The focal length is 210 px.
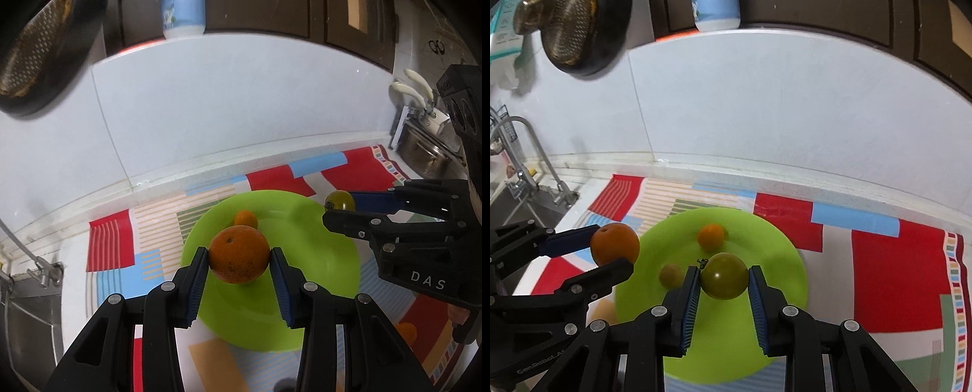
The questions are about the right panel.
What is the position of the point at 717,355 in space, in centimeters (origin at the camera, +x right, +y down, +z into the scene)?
(-1.2, 15.0, 15.6)

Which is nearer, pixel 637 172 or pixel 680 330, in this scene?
pixel 680 330

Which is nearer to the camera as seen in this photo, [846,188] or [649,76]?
[649,76]

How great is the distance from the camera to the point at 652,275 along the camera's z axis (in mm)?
226

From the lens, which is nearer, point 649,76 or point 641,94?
point 649,76

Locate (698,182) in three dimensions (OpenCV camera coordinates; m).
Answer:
(-0.053, -0.023, 0.337)

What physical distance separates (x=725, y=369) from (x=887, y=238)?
28.5cm

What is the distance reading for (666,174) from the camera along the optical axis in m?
0.348

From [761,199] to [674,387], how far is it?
269mm

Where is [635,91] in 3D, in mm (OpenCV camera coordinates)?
(-144, -164, 269)

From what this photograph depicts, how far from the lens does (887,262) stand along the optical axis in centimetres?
22.2

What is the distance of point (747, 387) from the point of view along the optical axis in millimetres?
136

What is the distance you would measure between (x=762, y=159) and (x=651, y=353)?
0.916ft

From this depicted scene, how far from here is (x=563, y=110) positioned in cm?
32.0

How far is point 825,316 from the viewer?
0.186m

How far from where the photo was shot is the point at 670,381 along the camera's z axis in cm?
13.8

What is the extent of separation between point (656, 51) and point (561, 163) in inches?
17.37

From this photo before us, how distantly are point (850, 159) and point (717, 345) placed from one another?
0.281 meters

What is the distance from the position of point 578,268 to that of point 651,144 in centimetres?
23.8

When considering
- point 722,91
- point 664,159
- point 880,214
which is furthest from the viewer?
point 664,159

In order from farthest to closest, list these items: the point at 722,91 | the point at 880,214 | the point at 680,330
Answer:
1. the point at 880,214
2. the point at 722,91
3. the point at 680,330

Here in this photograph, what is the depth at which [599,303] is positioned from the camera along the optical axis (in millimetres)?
201

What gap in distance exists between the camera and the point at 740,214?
0.915 feet
